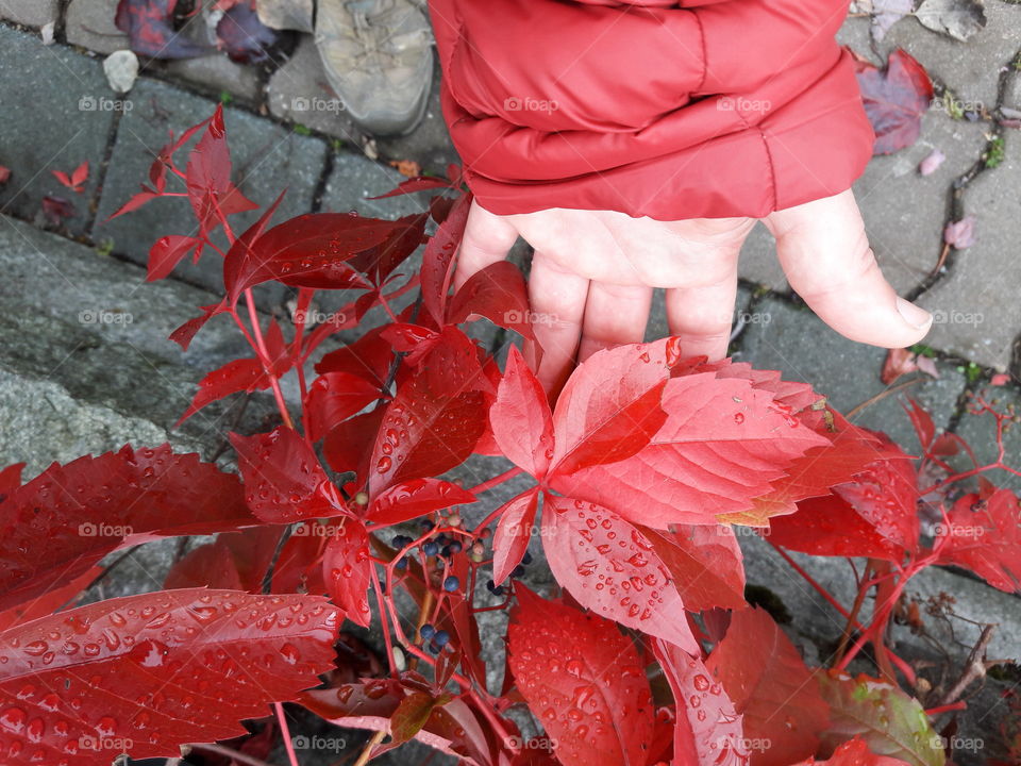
The picture puts the fallen leaf on pavement near (894, 100) at a depth of 0.635m.
The picture puts the point at (166, 60) at a depth of 0.681m.
The picture puts the paving stone near (173, 216) at a depth of 0.675m.
The picture puts the point at (271, 451) at a depth of 0.360m.
The picture puts the point at (248, 73) at a depth of 0.682m.
The picture puts the point at (719, 69) at a depth of 0.387m.
